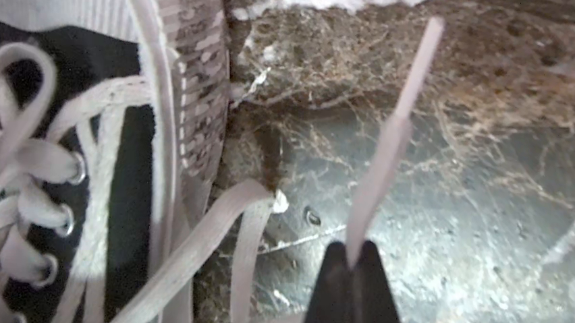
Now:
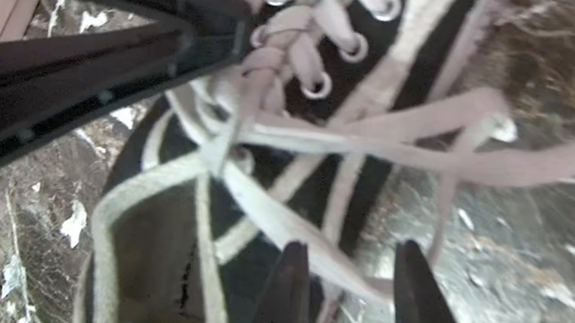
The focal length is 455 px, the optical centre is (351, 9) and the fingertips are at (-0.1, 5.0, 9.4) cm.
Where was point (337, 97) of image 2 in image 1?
[62, 278]
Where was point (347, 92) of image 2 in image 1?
[66, 271]
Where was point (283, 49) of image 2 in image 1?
out of view
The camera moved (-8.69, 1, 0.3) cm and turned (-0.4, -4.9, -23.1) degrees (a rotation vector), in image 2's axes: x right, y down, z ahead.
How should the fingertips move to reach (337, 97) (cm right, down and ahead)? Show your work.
Match in image 1: (62, 278)
Lens distortion: small
With the camera's turn undone = (62, 278) rotated by (0.4, 4.9, 23.1) degrees = (39, 140)
Disparity in x = 39 - 337 = -298 px
Pixels from centre = 39 - 351 = -312 px
Depth = (focal length * move right - pixels from centre * move ahead) / disparity = (455 * (-8.69) - (-312) * 0.3) / (-298) = (-3953.95 - (-93.6)) / (-298) = -3860.35 / (-298) = 13.0 cm
Right of the camera = (x - centre x) * depth / focal length = (337 - 351) * 13.0 / 455 = -0.4 cm
Down from the camera = (y - centre y) * depth / focal length = (97 - 9) * 13.0 / 455 = 2.5 cm
Offset = (right, down, depth) - fingertips = (-0.4, 2.5, 13.0) - (-0.1, 5.0, 9.4) = (-0.3, -2.5, 3.6) cm
Would closing now pinch that exact spot? no
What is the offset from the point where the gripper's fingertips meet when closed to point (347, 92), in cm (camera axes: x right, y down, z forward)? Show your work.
Match in image 1: (66, 271)
Lens distortion: small
With the camera's turn undone = (66, 271) rotated by (0.4, 4.9, 23.1) degrees = (45, 135)
Disparity in x = 45 - 347 = -302 px
Pixels from centre = 45 - 351 = -306 px
Depth = (focal length * move right - pixels from centre * move ahead) / disparity = (455 * (-8.69) - (-306) * 0.3) / (-302) = (-3953.95 - (-91.8)) / (-302) = -3862.15 / (-302) = 12.8 cm
Right of the camera = (x - centre x) * depth / focal length = (347 - 351) * 12.8 / 455 = -0.1 cm
Down from the camera = (y - centre y) * depth / focal length = (92 - 9) * 12.8 / 455 = 2.3 cm
Offset = (right, down, depth) - fingertips = (-0.1, 2.3, 12.8) - (-0.1, 5.0, 9.4) = (0.0, -2.7, 3.4) cm
Would closing now pinch that exact spot? no
